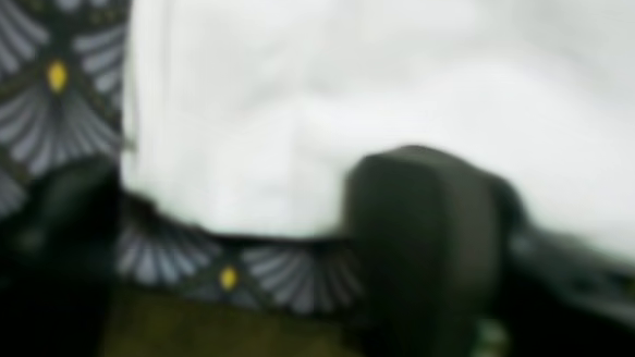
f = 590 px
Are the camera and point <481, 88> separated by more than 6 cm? Yep
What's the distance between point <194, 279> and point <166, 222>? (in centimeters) About 1.7 cm
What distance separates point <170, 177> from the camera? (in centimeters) About 11.5 cm
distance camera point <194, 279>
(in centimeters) About 14.1 cm
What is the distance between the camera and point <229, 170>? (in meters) About 0.116 m
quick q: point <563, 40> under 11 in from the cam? Yep
